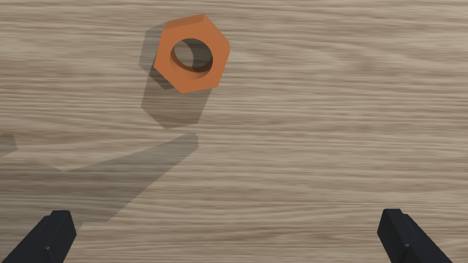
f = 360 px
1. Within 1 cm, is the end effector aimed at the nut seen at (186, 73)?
No.
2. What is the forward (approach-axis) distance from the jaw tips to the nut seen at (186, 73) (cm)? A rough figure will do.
For the fingertips to be even with the nut seen at (186, 73), the arm must advance 11 cm.
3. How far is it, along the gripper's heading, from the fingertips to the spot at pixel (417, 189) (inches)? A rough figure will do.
Along the tool axis, the spot at pixel (417, 189) sits beyond the tool tip by 5 in.
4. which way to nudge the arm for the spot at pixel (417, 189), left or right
Measured against the claw, the spot at pixel (417, 189) lies right.
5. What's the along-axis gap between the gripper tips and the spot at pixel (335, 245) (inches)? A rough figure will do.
Looking down the gripper's axis, the fingertips are behind the spot at pixel (335, 245) by 5 in.
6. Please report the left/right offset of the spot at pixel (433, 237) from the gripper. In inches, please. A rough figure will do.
The left/right displacement of the spot at pixel (433, 237) relative to the tool tip is 7 in to the right.
